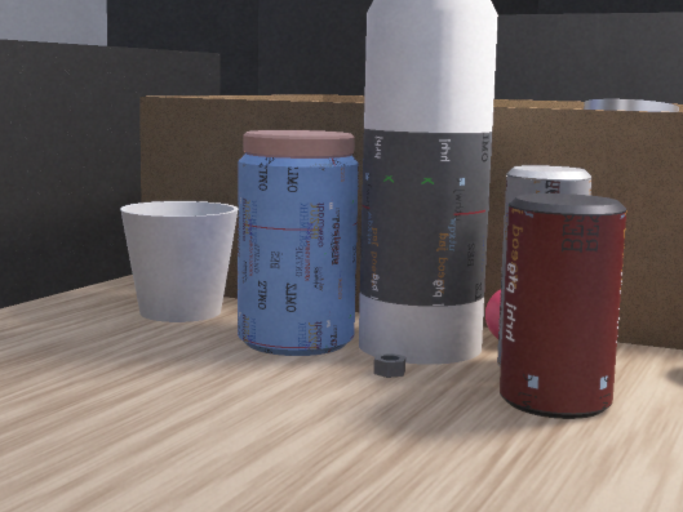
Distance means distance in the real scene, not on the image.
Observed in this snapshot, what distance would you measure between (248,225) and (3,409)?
0.653ft

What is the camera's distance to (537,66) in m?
1.27

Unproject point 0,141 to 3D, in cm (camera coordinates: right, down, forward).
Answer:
(-35.7, -12.0, 99.1)

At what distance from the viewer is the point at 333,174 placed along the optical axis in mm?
631

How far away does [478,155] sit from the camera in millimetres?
626

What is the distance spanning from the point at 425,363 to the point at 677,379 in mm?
163

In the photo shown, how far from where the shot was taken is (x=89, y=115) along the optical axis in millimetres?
1106

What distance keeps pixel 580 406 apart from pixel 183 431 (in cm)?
22.0

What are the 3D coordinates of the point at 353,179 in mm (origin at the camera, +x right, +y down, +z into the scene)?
(8, -52, 648)

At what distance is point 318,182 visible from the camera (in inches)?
24.65

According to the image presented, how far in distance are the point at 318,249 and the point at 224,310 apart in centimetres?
17.0

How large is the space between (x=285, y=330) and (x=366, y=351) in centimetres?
6.0

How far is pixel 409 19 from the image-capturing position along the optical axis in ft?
1.97

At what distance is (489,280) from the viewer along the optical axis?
73.2 centimetres

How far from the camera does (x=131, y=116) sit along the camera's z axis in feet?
3.84

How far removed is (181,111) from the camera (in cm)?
80.9

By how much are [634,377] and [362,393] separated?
0.18 m

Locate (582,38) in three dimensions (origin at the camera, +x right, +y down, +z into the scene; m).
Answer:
(0.316, -0.286, 1.239)
